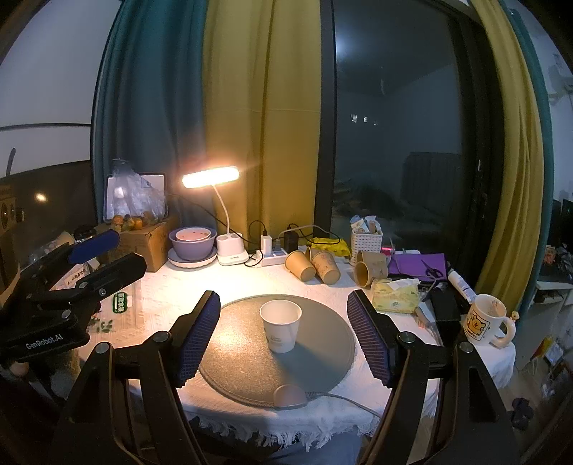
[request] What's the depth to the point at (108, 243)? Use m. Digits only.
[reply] 0.166
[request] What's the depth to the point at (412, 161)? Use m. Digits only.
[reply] 0.796
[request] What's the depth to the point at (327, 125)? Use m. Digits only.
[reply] 0.693
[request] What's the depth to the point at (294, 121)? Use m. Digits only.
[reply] 0.608
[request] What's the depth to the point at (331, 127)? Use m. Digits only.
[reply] 0.698
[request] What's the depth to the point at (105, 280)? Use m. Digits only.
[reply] 0.103
